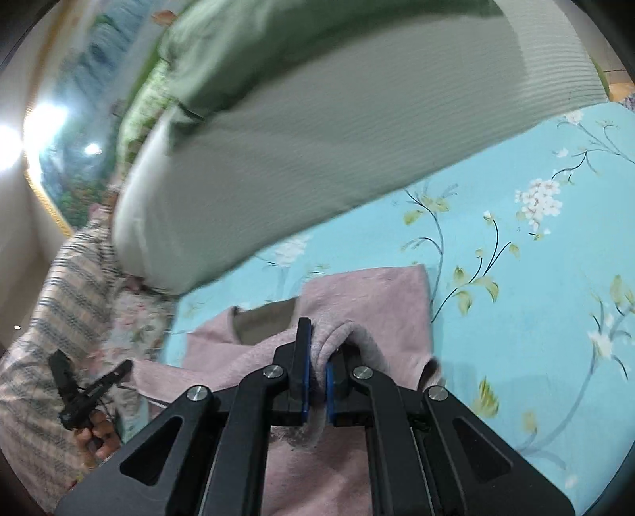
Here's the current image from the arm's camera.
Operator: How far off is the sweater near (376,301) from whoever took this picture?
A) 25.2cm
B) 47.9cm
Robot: A
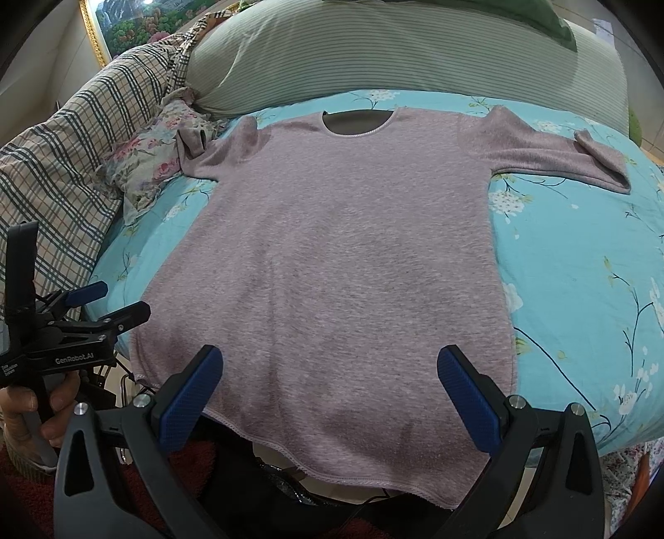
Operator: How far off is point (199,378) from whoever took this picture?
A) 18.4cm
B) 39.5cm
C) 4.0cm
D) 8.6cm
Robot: D
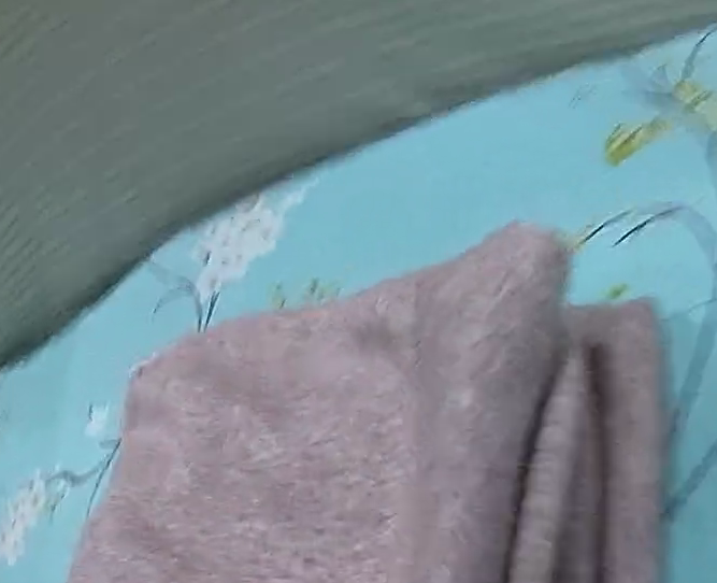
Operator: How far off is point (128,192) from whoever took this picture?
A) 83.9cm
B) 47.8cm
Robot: B
